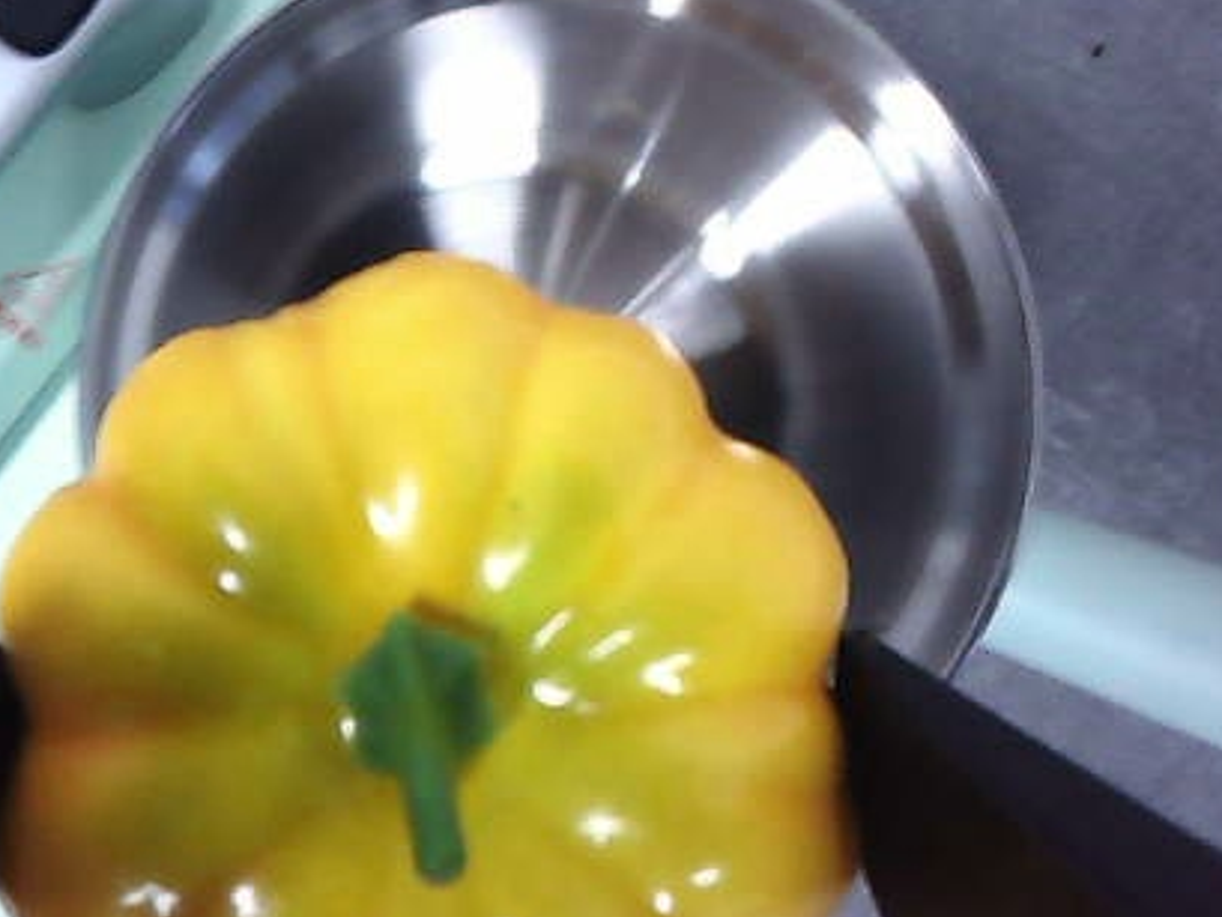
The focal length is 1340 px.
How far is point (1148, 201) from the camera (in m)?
0.366
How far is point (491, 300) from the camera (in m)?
0.116
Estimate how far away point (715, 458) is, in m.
0.114
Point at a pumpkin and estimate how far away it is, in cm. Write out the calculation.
Pixel: (428, 682)
Endpoints: (16, 669), (826, 669)
Apparent size = 826 - 16 = 810 px
Real size ≈ 6.6 cm
Depth = focal length · real size / apparent size = 1340 · 6.6 / 810 = 10.9 cm
